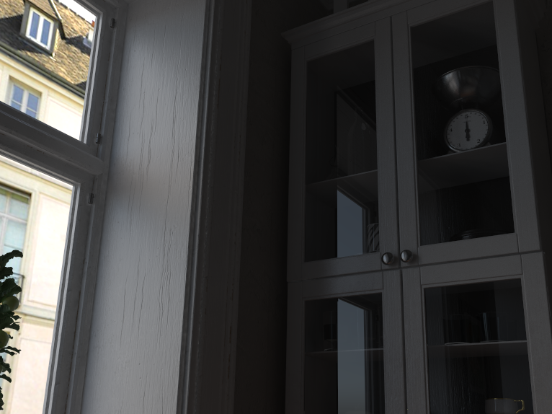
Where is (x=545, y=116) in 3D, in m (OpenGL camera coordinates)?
(0.91, 0.30, -2.18)

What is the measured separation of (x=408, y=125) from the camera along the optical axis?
206 cm

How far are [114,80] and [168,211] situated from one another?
23.4 inches

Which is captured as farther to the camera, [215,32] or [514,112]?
[215,32]

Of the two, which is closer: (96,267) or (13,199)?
(96,267)

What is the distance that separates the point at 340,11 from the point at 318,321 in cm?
111

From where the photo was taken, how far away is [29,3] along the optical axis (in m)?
6.56

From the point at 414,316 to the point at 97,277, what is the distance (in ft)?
3.19

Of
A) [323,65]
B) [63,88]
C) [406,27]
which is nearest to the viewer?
[406,27]

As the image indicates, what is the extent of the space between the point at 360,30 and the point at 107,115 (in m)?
0.93

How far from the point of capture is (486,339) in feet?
5.67

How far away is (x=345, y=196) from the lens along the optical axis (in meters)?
2.12

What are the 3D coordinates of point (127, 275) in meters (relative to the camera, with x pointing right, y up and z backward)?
(-0.45, -0.21, -1.91)

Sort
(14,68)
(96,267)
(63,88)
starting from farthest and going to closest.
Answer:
(63,88), (14,68), (96,267)

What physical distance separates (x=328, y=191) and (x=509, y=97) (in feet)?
2.08

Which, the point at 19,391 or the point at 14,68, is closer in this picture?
the point at 19,391

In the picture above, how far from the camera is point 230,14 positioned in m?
2.17

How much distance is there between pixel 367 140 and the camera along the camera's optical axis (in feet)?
7.02

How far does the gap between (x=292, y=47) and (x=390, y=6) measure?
397mm

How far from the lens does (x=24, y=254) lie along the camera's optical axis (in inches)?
235

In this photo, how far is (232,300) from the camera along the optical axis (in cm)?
190

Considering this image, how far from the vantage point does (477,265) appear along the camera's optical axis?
70.7 inches

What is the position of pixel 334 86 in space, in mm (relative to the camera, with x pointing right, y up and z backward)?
(205, 425, -2286)
